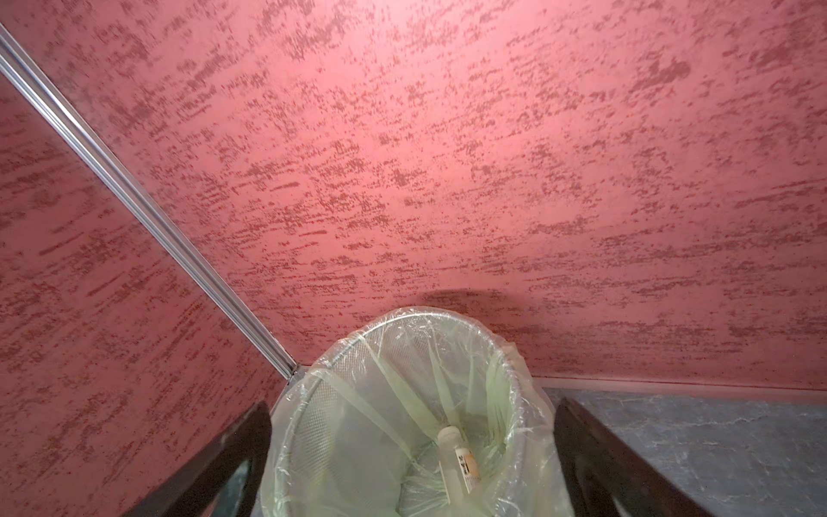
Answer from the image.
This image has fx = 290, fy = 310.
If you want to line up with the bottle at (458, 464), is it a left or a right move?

Right, that's it.

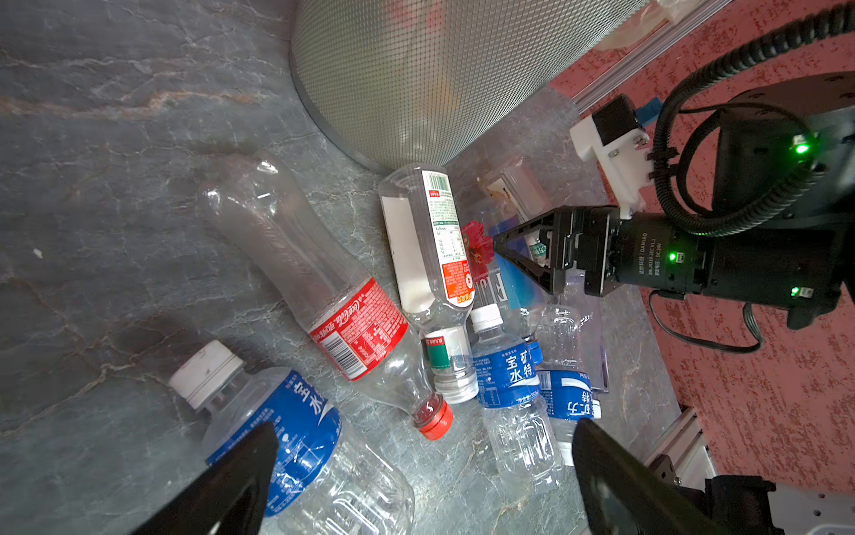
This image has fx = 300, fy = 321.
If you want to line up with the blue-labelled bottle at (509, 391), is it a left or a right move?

Right, that's it.

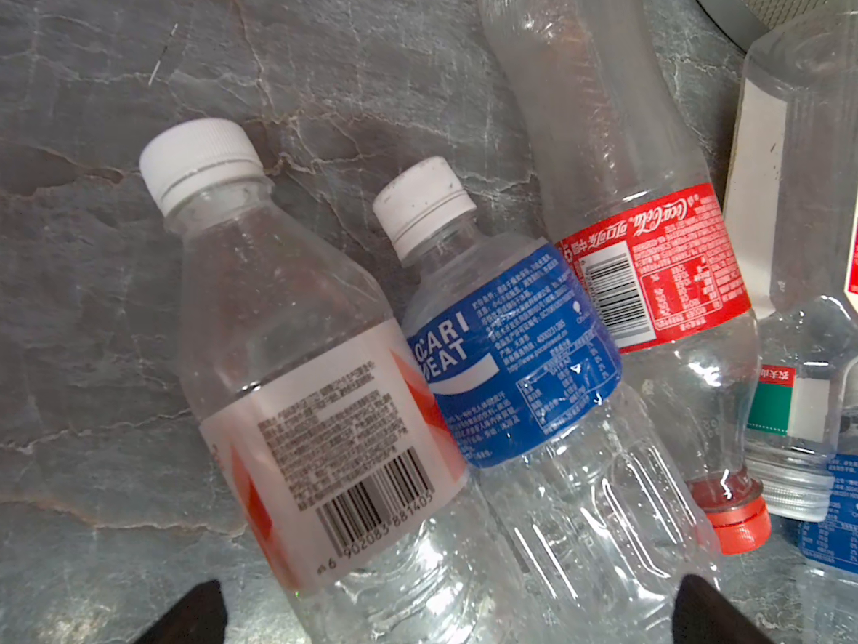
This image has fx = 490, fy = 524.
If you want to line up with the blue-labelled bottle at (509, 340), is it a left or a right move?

Right, that's it.

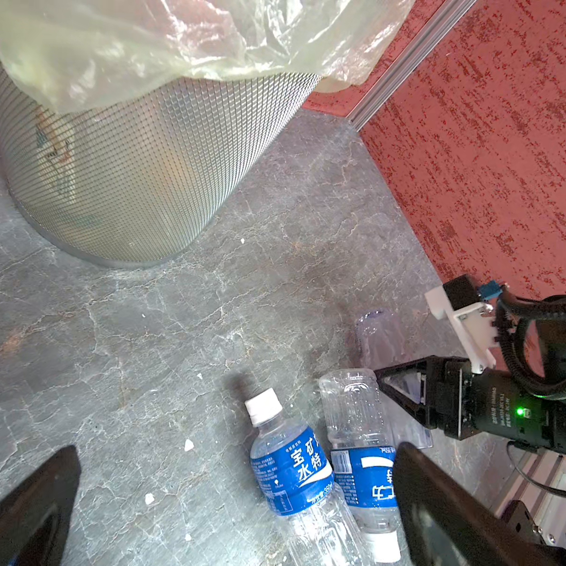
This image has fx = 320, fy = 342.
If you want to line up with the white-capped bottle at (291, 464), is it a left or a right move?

Right, that's it.

